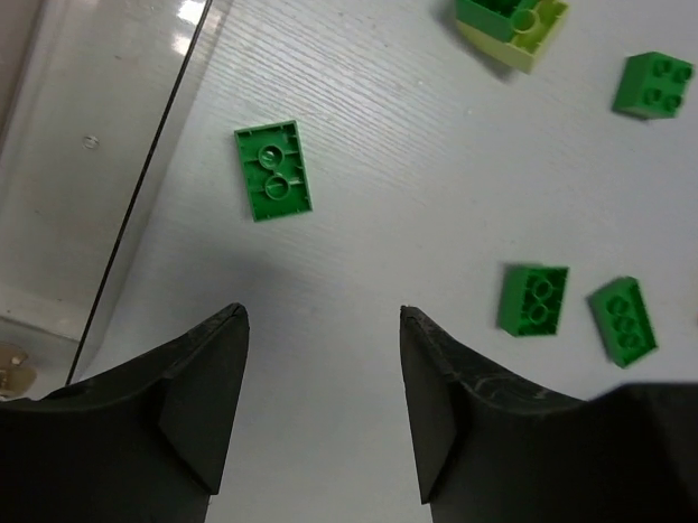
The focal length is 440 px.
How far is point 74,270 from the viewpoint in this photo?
9.35 inches

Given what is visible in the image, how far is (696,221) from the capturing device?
0.322 m

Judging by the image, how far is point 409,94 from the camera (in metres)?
0.254

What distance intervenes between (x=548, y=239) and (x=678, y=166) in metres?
0.106

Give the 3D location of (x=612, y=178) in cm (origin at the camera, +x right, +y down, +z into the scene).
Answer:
(17.7, -5.6, 29.8)

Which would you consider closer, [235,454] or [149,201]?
[149,201]

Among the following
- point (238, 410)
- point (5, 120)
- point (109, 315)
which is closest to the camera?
point (5, 120)

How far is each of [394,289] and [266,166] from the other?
0.373 feet

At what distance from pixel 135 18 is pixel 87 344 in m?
0.178

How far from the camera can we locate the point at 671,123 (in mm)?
297

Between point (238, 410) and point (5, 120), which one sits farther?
point (238, 410)

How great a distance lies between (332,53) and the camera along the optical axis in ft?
0.786

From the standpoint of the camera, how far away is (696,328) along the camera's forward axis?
1.146ft

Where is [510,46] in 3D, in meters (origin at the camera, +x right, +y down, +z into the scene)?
(0.085, -0.113, 0.233)

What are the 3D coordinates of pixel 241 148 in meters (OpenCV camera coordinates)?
(-0.056, -0.058, 0.226)

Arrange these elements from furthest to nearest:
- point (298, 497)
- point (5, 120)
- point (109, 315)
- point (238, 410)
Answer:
point (298, 497) → point (238, 410) → point (109, 315) → point (5, 120)

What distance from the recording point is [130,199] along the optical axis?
0.771 feet

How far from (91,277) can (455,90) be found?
0.234m

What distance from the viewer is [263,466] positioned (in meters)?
0.296

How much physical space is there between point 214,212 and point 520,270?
0.629 feet

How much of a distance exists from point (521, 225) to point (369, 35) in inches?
6.00

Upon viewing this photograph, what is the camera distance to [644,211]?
12.22 inches

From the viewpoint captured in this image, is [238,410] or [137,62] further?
[238,410]
